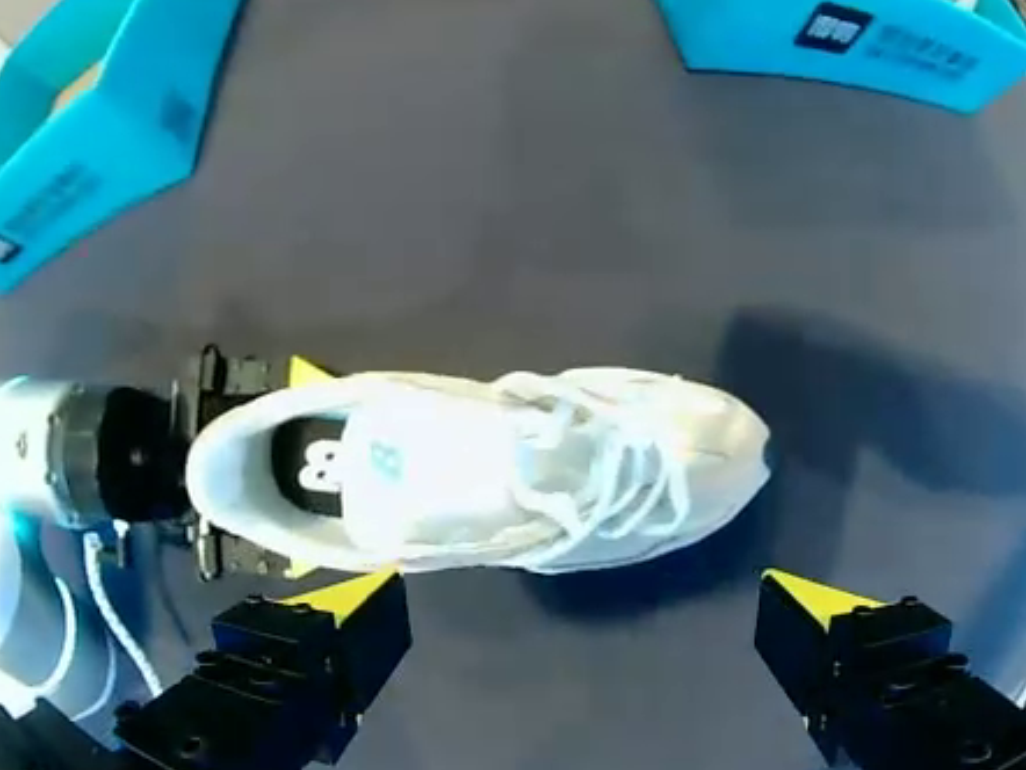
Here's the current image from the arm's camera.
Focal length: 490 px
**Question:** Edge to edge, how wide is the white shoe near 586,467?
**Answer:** Roughly 74 millimetres.

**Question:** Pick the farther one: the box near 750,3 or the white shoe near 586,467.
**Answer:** Looks like the box.

